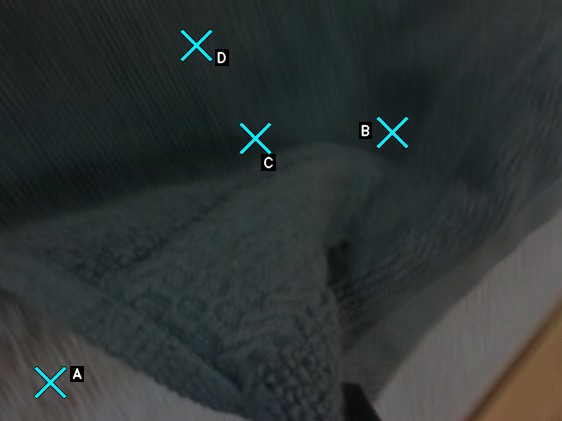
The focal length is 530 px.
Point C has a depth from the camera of 0.122m.
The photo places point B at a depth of 0.145m.
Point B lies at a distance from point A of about 0.109m.
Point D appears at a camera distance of 0.110m.
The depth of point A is 0.134m.
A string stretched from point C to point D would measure 0.023m.
